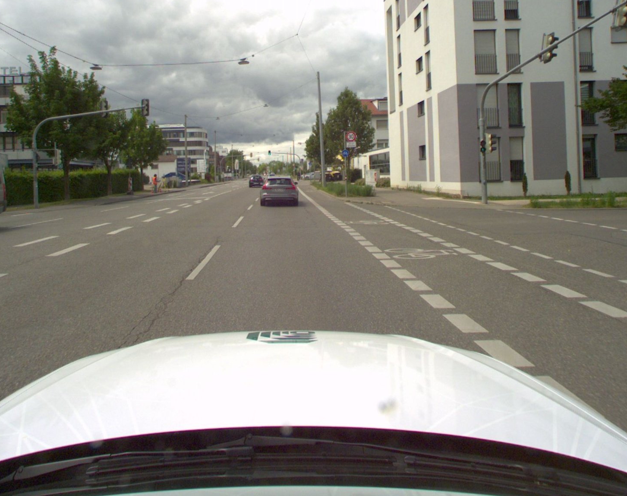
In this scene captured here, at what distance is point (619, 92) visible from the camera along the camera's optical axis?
17922 mm

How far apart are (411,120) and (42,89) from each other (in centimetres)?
2602

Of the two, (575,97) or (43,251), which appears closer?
(43,251)

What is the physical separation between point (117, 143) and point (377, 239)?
31.8m

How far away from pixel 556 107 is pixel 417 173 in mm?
8866

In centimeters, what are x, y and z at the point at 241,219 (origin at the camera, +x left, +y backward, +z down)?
(242, -1375, -94)

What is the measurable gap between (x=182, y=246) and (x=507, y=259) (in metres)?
6.13

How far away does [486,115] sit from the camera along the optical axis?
19.3m

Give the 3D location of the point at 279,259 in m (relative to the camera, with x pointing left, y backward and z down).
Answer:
(0.62, -7.48, 0.18)

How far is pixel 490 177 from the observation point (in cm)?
2304

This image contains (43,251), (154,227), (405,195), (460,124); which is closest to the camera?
(43,251)

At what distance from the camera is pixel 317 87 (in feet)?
125

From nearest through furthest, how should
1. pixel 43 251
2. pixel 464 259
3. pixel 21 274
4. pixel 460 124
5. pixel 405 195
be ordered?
pixel 21 274 → pixel 464 259 → pixel 43 251 → pixel 460 124 → pixel 405 195

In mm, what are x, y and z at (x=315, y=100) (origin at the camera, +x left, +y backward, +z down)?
(-174, -38871, -14035)

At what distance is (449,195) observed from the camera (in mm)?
22721

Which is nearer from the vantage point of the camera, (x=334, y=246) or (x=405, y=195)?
(x=334, y=246)

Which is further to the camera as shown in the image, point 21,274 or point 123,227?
point 123,227

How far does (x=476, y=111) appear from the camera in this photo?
72.7ft

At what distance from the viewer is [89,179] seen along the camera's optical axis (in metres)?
35.0

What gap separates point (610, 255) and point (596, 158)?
19.2m

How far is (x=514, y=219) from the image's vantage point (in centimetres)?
1329

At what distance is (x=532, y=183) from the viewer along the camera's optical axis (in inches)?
911

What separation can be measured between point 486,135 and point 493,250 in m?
12.5
